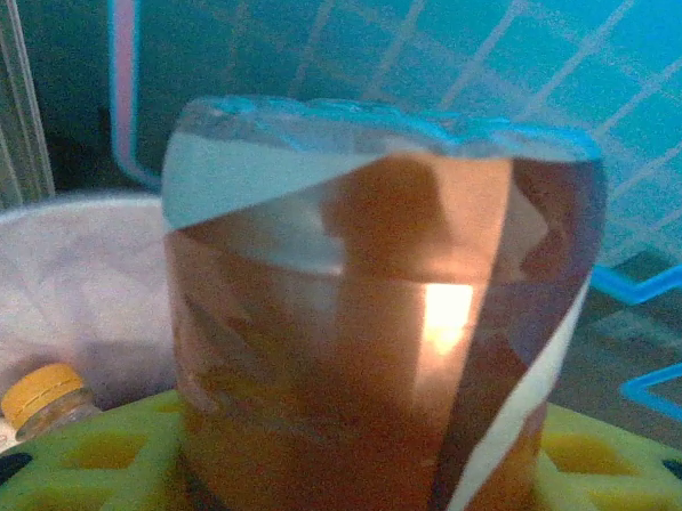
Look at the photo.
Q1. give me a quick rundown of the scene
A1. A large, shiny reddish-brown item fills the middle of the view, with yellow-green gripper fingers at the bottom. On the left is a pale, lined container with an orange-capped bottle by it. The background is bluish with a grid of pale lines, plus some bright blue bent rods or tubes.

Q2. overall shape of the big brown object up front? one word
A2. Cylindrical

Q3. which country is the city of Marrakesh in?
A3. Morocco

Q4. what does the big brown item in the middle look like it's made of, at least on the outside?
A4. Clear, shiny plastic

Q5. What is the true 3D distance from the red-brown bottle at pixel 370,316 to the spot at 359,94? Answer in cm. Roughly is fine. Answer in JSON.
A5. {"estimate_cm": 21}

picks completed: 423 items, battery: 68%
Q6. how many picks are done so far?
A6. 423 items

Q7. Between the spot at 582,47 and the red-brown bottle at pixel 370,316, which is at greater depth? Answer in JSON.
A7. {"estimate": "spot at 582,47"}

